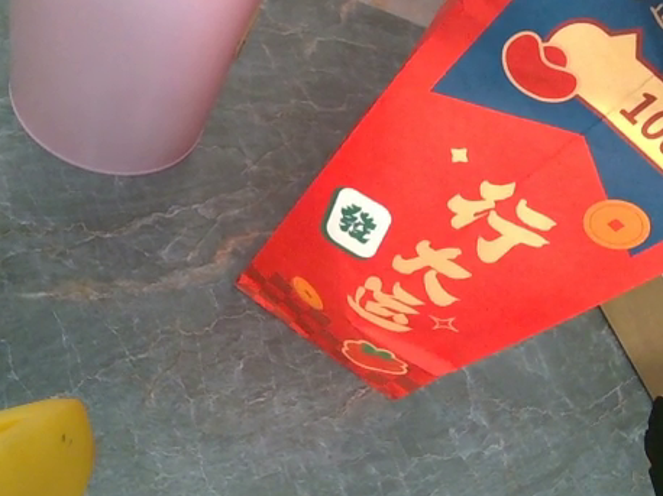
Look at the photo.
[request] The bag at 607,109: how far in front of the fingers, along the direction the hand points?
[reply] About 93mm
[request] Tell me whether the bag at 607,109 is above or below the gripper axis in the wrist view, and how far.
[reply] Up by 28mm
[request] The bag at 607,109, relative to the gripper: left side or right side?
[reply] Right
